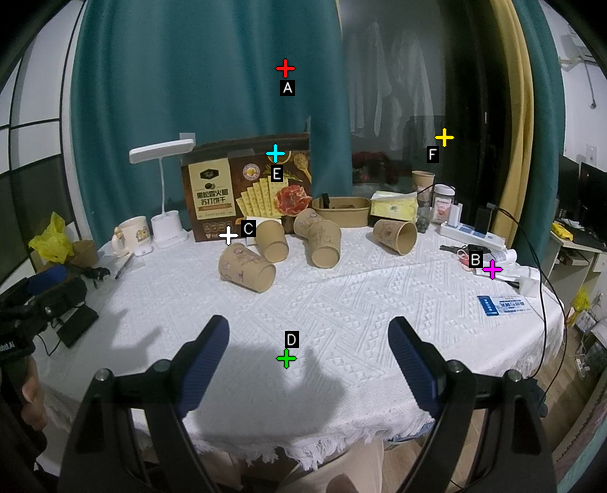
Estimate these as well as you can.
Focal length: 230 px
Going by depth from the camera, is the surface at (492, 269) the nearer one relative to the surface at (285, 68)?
Yes
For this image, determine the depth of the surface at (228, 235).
Approx. 588 mm
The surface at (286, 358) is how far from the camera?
Approx. 269 mm
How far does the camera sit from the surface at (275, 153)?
Approx. 507 mm
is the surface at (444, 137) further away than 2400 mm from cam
No
